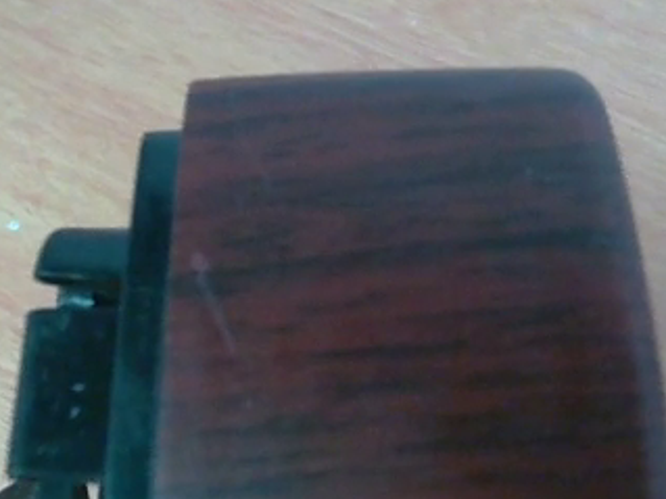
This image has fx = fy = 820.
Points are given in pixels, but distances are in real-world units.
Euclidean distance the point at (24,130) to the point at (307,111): 22cm
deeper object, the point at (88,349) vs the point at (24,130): The point at (24,130)
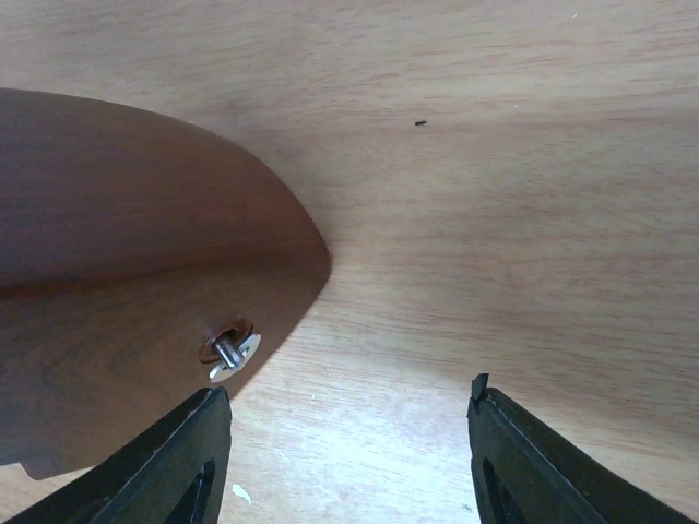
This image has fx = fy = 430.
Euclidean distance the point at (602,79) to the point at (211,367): 15cm
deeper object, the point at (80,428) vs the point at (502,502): The point at (80,428)
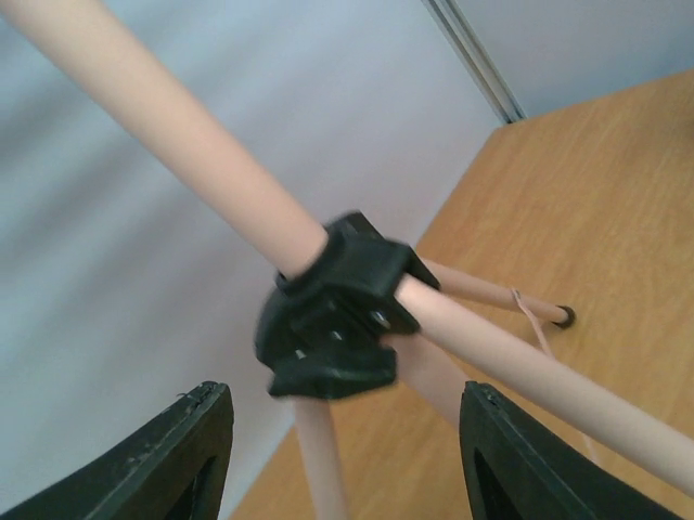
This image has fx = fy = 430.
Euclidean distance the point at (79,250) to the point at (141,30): 26cm
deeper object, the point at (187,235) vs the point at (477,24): The point at (477,24)
